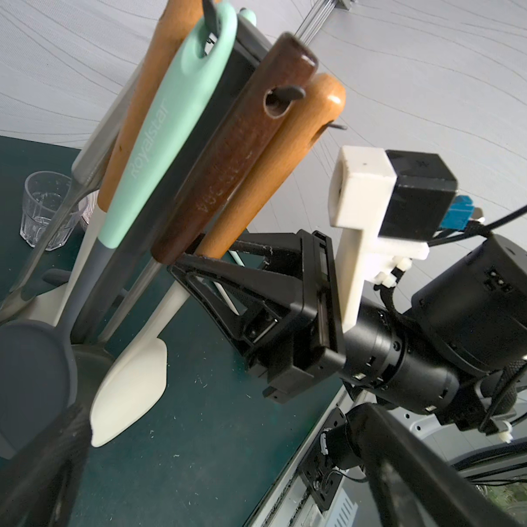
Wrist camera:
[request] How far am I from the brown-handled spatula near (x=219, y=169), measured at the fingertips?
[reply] The gap from the gripper tips to the brown-handled spatula near (x=219, y=169) is around 8.8 cm.
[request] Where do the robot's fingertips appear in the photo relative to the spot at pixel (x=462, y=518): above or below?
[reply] The robot's fingertips appear above the spot at pixel (x=462, y=518) in the photo.
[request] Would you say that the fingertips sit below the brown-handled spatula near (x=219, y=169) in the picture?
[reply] Yes.
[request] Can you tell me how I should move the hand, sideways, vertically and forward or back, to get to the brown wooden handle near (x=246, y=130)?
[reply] The end effector reaches the brown wooden handle near (x=246, y=130) with its fingertips after moving 0.8 cm right, 7.7 cm up and 5.8 cm forward.
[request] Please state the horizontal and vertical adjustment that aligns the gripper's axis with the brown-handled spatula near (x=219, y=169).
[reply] In the gripper frame, pointing the fingers straight at the brown-handled spatula near (x=219, y=169) calls for a shift of 0.2 cm left and 6.2 cm up.
